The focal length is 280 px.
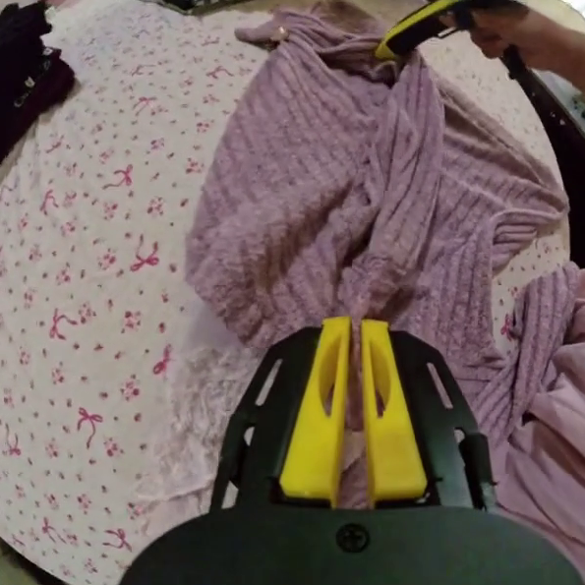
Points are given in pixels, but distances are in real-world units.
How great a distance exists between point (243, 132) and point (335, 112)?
0.319 ft

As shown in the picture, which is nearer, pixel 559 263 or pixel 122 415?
pixel 122 415

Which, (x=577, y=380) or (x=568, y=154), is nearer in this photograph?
(x=577, y=380)

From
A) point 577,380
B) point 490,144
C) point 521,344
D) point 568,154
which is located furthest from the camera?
point 568,154

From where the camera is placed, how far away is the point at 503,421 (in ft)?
0.619

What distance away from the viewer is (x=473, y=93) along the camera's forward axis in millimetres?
319

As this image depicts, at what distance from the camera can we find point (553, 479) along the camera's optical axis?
131mm

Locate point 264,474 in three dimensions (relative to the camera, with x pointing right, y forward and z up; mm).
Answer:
(-9, 61, -45)

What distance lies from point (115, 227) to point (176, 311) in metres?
0.096

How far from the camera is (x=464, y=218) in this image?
0.248 metres

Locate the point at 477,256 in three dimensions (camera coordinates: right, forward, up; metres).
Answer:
(0.161, 0.209, 0.037)

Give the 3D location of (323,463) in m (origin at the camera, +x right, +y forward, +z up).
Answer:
(0.006, 0.062, -0.043)

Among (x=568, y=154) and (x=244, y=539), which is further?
(x=568, y=154)

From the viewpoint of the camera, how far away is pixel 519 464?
16.2cm

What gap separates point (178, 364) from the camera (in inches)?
7.66

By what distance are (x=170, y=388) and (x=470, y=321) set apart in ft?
0.814

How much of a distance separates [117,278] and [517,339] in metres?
0.387

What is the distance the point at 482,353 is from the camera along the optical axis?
0.664 ft

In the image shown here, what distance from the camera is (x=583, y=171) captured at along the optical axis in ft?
1.146

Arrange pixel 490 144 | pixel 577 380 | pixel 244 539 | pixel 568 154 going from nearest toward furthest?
pixel 244 539 → pixel 577 380 → pixel 490 144 → pixel 568 154

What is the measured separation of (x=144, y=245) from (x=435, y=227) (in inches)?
10.12

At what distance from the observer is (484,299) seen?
0.652 ft

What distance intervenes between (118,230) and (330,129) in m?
0.212
